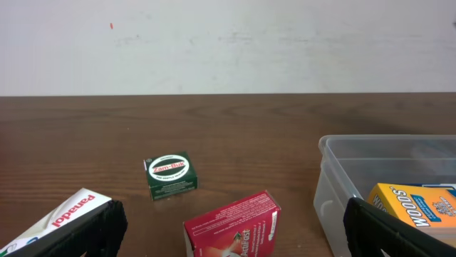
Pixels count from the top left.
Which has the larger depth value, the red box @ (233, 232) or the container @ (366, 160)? the container
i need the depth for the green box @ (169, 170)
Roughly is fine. around 32 cm
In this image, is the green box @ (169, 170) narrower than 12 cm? yes
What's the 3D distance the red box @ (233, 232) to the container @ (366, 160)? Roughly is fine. around 20 cm
